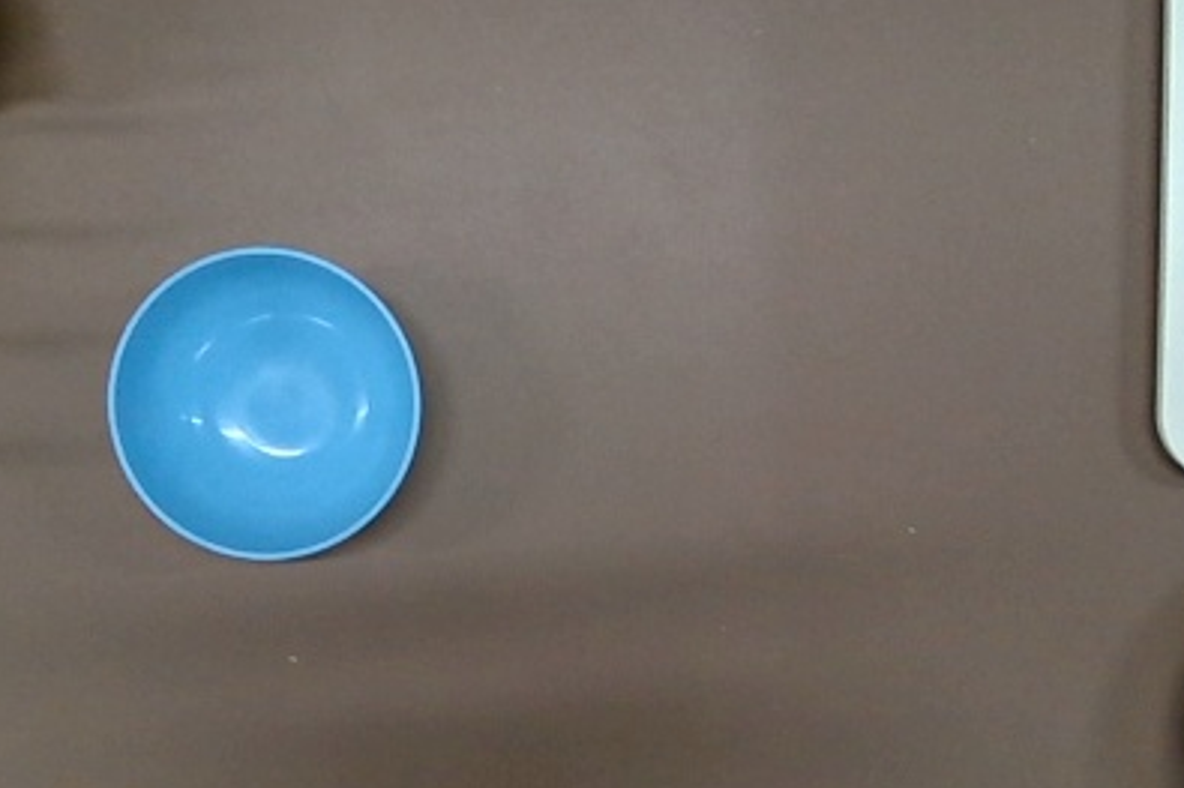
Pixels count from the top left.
Do you have the round blue bowl in sight?
Yes.

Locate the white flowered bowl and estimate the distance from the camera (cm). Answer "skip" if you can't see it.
skip

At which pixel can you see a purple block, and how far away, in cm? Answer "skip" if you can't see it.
skip

